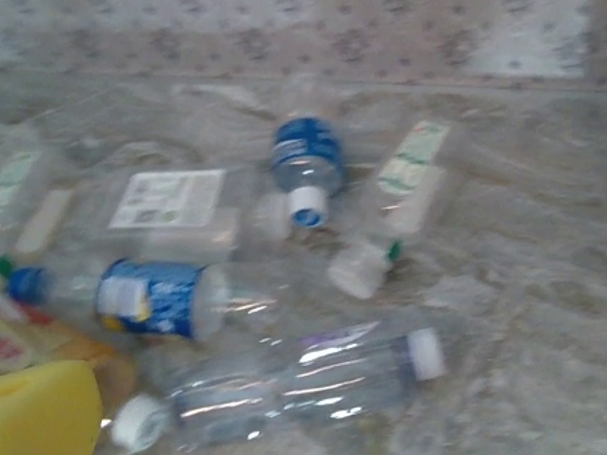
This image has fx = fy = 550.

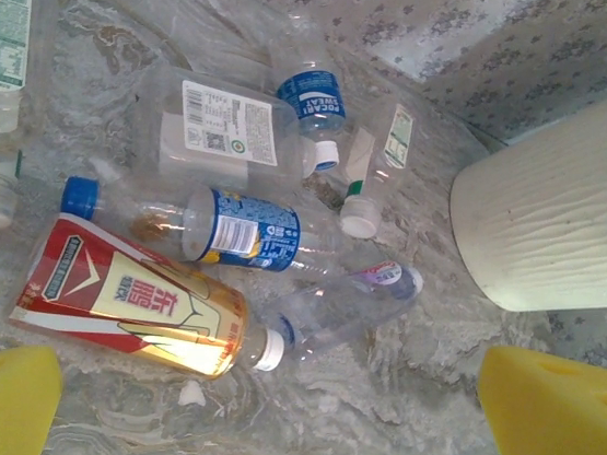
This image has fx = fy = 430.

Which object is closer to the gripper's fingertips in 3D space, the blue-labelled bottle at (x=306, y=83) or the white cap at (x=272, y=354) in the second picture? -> the white cap
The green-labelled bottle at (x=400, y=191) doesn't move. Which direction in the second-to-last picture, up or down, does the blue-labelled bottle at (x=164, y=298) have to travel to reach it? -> up
